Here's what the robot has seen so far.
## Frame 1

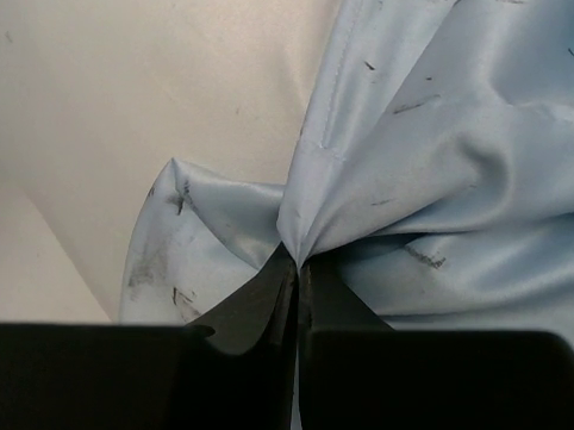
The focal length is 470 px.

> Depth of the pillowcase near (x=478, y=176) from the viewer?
14.0cm
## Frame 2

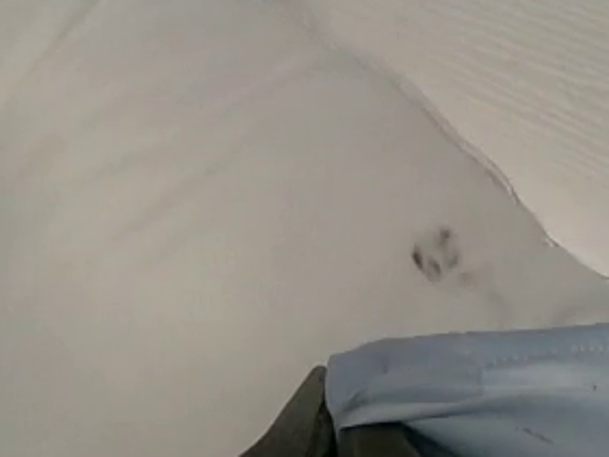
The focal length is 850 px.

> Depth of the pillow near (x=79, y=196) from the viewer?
29.8cm
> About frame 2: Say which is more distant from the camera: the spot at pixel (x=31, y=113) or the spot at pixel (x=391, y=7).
The spot at pixel (x=391, y=7)
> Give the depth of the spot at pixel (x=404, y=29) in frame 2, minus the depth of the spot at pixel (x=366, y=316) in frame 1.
29.0cm
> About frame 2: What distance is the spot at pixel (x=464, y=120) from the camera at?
35.8cm
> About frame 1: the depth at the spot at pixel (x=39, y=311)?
40.8cm
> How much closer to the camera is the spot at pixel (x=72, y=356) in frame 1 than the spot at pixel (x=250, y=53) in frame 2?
28.4cm
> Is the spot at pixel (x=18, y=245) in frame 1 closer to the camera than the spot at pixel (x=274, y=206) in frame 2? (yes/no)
No
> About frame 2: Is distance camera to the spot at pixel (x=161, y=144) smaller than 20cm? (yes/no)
No
